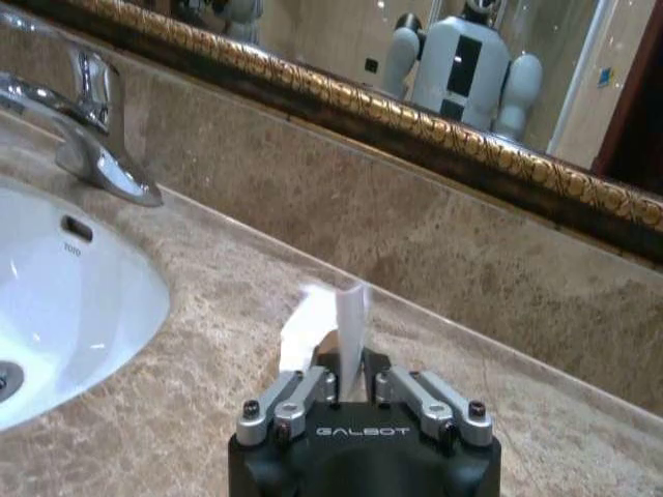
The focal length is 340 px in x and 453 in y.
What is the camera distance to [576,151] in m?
1.64

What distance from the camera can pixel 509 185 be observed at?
0.40 m

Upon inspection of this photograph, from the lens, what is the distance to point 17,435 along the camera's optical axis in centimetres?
15.7

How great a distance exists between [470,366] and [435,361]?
0.150ft

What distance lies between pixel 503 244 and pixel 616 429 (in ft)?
0.59

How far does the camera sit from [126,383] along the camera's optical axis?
198 millimetres

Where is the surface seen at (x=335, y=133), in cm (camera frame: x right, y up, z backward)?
(0.2, 12.0, -43.8)

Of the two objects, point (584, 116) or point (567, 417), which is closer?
point (567, 417)

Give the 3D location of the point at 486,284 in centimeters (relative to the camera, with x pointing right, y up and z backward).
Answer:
(19.2, -2.6, -42.1)

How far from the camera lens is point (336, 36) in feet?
9.24

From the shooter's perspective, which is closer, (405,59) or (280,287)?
(280,287)

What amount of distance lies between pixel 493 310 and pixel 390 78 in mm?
985

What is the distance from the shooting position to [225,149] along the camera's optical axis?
47.3 cm

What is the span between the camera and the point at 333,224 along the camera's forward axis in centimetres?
45.4

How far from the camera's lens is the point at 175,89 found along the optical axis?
1.562 ft

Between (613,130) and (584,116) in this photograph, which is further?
(584,116)

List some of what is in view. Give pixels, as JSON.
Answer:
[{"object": "folded white paper", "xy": [352, 329]}]

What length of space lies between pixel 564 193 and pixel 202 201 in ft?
1.53
